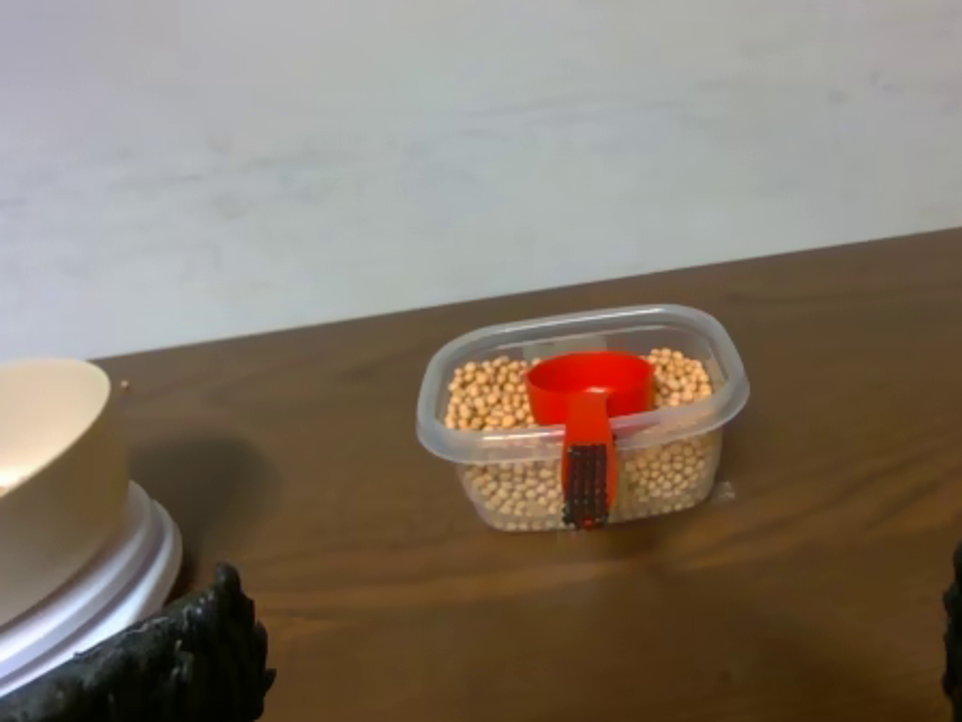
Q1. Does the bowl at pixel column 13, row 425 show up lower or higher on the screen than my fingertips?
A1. higher

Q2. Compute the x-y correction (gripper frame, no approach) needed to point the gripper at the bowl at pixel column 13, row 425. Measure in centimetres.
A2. 30.2 centimetres to the left; 10.0 centimetres down

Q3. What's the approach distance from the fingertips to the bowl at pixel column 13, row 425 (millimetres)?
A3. 246 millimetres

